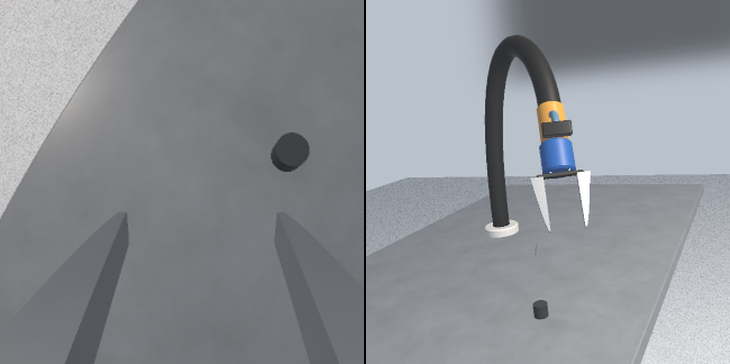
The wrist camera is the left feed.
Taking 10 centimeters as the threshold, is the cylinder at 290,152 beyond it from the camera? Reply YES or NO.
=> YES
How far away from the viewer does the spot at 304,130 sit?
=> 29 centimeters
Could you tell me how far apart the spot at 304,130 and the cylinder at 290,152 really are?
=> 4 centimeters
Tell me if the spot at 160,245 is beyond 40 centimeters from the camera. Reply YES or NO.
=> NO
